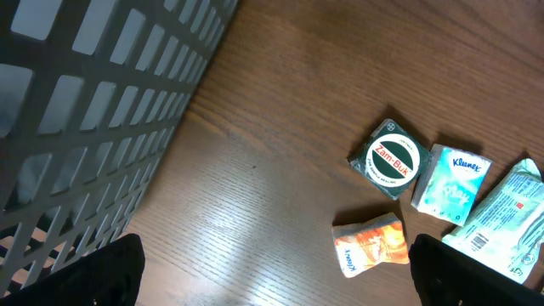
- required lateral move for the packet near (369, 241): right
- forward fingertip travel left to the packet near (369, 241) (inches): 6
